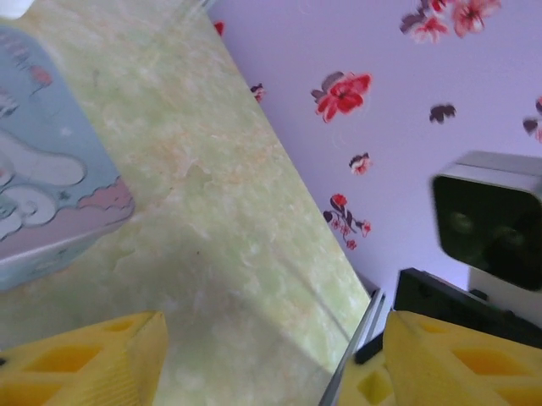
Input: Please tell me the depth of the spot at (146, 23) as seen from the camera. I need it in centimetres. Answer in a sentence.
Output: The spot at (146, 23) lies at roughly 46.5 centimetres from the camera.
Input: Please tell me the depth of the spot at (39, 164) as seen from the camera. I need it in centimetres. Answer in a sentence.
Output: The spot at (39, 164) lies at roughly 16.1 centimetres from the camera.
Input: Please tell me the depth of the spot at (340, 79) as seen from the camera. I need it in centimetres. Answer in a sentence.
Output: The spot at (340, 79) lies at roughly 64.4 centimetres from the camera.
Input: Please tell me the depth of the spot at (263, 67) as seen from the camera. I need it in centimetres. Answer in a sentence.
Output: The spot at (263, 67) lies at roughly 70.9 centimetres from the camera.
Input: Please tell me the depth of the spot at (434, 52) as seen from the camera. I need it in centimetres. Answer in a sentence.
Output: The spot at (434, 52) lies at roughly 57.0 centimetres from the camera.
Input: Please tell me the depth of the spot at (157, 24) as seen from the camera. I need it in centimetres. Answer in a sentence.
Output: The spot at (157, 24) lies at roughly 48.9 centimetres from the camera.
